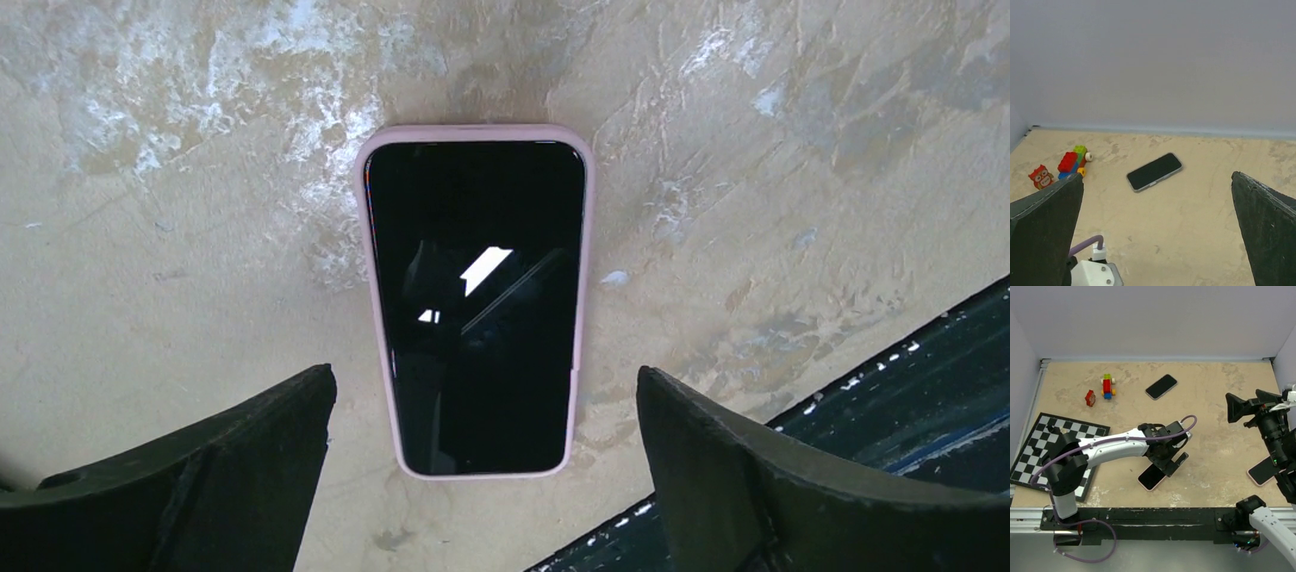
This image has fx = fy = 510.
**Question:** The phone at (x=475, y=302), left or right of the fingertips, and how much (mm)?
**Answer:** 6 mm to the left

**Question:** How far into the scene is the phone at (x=475, y=302), counting from the camera (mm)?
**Answer:** about 187 mm

